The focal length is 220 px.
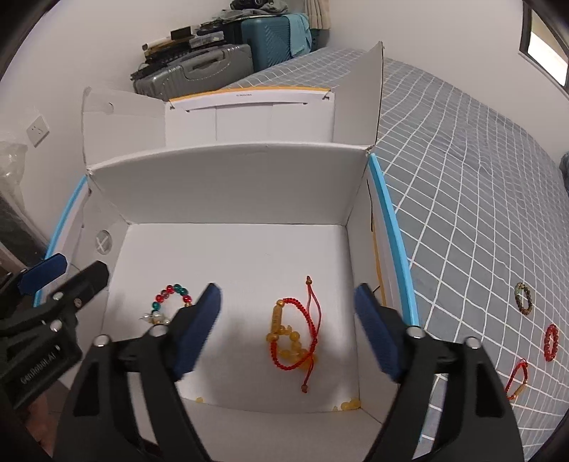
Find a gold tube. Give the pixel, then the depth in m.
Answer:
(277, 320), 0.211 m

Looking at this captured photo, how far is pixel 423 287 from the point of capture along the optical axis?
0.740 ft

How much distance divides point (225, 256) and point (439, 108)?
0.82m

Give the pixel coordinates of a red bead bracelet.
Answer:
(550, 342)

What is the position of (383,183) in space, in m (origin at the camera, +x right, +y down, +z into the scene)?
(0.073, -0.037, 0.159)

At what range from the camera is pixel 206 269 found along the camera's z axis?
9.55 inches

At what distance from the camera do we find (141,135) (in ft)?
0.95

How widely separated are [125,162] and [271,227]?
19.5 centimetres

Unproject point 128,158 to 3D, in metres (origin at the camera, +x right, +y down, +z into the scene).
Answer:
(-0.176, -0.079, 0.179)

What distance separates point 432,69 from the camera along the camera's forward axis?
64.4 cm

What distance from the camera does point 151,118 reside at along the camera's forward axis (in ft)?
1.02

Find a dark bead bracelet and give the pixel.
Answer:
(524, 297)

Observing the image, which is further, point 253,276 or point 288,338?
point 253,276

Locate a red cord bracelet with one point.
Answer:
(517, 379)

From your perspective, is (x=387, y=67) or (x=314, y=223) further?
(x=387, y=67)

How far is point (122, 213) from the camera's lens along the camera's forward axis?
0.25 metres

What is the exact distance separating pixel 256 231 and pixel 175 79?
630mm

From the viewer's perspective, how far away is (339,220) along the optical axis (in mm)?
267

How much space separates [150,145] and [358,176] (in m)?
0.36

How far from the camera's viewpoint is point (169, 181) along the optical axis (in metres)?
0.21

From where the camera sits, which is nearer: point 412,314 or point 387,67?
point 412,314
